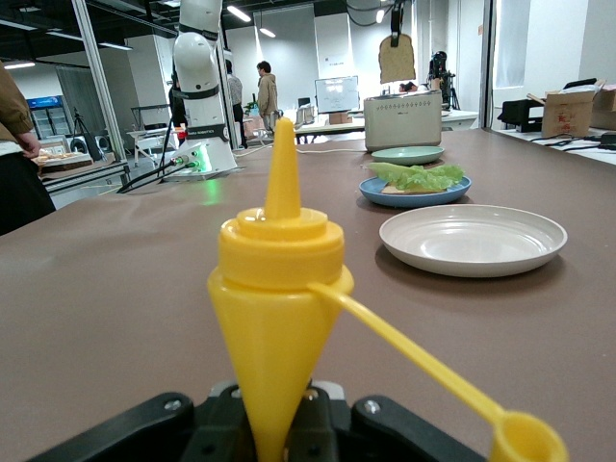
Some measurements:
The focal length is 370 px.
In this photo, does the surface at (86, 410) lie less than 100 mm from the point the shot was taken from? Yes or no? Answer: no
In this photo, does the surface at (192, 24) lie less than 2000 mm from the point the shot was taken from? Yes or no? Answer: yes
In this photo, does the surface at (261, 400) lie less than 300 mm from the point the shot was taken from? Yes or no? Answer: yes
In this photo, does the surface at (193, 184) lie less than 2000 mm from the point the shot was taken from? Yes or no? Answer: yes
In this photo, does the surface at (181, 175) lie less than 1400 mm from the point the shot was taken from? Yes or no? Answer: yes
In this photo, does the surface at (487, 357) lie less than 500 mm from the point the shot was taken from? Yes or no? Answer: yes
